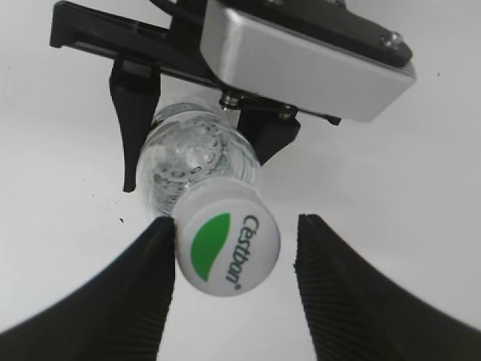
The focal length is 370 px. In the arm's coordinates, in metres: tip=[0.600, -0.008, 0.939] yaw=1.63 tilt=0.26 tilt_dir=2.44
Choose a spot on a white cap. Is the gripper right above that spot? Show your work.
White cap: at (228, 239)
Spot straight below the gripper: (238, 244)
Gap right in the image ≈ -0.006 m
Gap up in the image ≈ 0.009 m
Image right, in the arm's axes = (cos(yaw), sin(yaw)) = (cos(1.63), sin(1.63)) = (-0.059, 0.998)
Image up, in the arm's axes = (-sin(yaw), cos(yaw)) = (-0.998, -0.059)
Move = gap right * image right + gap up * image up = -0.006 * (-0.059, 0.998) + 0.009 * (-0.998, -0.059) = (-0.009, -0.007) m
Target = tip + move = (0.600, -0.008) + (-0.009, -0.007) = (0.591, -0.015) m
Length of the move = sqrt((-0.009)^2 + (-0.007)^2) = 0.011 m
Lined up (within 0.02 m)? 0.011 < 0.02, so yes
